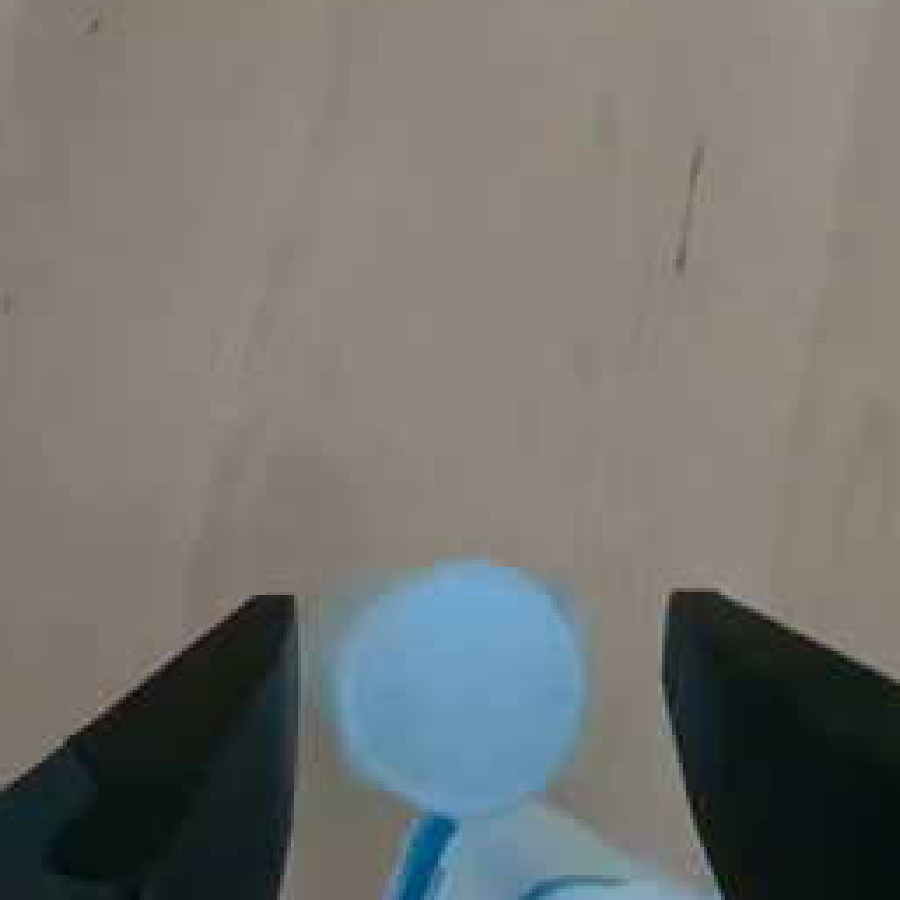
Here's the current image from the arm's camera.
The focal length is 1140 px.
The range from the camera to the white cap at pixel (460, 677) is 11.5 centimetres.
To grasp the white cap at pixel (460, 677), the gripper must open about 2.6 centimetres.
